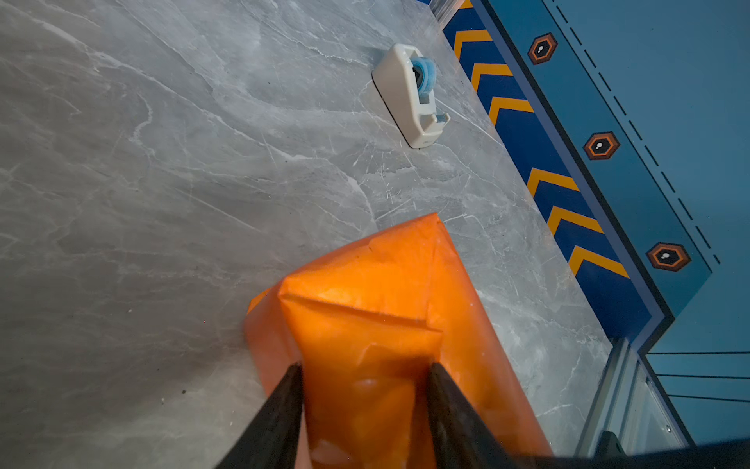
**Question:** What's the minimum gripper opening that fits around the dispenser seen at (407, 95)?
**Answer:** Just about 6.6 cm.

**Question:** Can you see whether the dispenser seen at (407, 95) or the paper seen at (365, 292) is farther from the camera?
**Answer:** The farther one is the dispenser.

